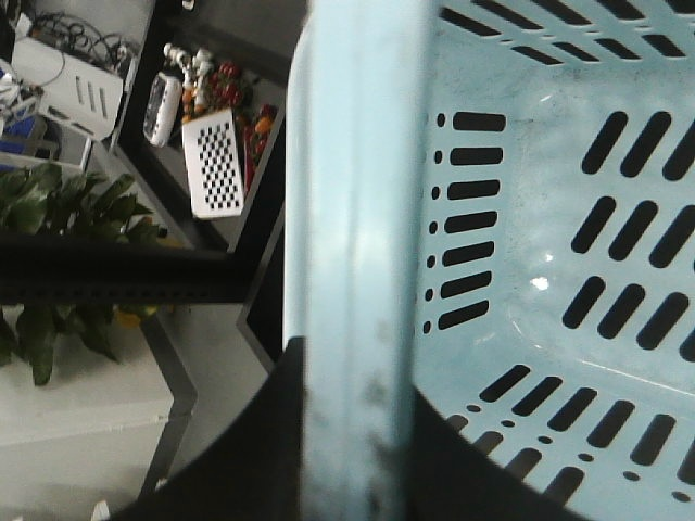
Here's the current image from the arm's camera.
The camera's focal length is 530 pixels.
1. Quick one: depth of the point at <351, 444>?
Depth: 7.1 cm.
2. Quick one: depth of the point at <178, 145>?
Depth: 135.4 cm.
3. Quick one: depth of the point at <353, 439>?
Depth: 7.1 cm.
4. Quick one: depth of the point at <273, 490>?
Depth: 6.5 cm.
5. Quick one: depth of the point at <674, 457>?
Depth: 22.5 cm.
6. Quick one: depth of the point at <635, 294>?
Depth: 26.6 cm.
